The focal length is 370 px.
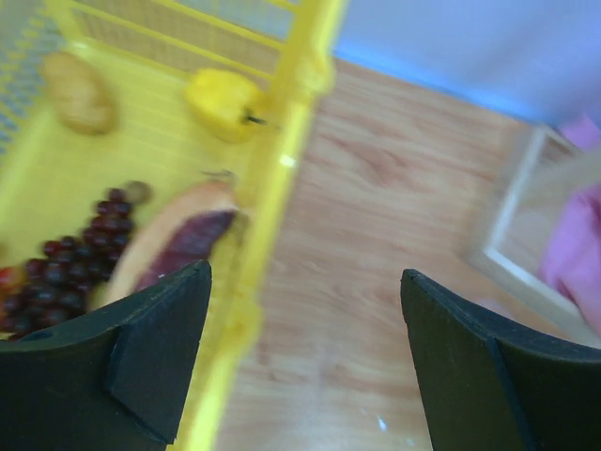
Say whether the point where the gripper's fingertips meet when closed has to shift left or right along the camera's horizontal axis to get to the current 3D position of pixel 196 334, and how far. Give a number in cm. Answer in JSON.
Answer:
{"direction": "left", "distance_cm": 4.0}

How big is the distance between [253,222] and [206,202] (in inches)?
8.67

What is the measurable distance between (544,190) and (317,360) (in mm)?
344

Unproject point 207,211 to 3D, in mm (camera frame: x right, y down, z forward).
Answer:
(-112, -19, 414)

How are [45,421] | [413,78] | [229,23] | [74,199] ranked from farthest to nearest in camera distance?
[413,78]
[74,199]
[229,23]
[45,421]

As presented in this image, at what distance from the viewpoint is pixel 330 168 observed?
0.492 metres

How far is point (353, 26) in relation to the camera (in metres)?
0.505

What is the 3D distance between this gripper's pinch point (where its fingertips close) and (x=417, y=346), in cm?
5.0

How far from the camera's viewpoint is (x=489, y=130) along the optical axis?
568mm

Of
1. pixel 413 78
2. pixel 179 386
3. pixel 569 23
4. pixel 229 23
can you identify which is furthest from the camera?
pixel 413 78

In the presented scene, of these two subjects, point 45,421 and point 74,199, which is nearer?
point 45,421

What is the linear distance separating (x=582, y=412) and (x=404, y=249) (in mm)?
442

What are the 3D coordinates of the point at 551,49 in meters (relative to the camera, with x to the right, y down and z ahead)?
(0.323, -0.236, 0.477)

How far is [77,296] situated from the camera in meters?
0.350

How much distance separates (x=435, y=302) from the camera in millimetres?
110

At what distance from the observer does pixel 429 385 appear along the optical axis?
0.372 ft

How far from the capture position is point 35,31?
388 mm

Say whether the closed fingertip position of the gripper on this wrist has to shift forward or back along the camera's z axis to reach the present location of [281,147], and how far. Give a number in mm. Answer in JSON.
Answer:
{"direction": "forward", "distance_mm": 75}

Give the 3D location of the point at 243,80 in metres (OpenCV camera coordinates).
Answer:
(-0.072, -0.170, 0.418)

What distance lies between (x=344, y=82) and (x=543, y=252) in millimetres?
381

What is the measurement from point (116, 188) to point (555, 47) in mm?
575

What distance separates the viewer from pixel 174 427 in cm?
11.4

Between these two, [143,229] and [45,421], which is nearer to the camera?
[45,421]

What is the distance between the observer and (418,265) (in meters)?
0.488

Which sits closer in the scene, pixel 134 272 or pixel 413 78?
pixel 134 272

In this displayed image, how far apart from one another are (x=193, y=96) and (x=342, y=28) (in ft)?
0.793

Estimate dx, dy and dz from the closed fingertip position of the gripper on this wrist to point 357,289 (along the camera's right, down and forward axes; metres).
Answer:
(0.065, 0.058, 0.312)
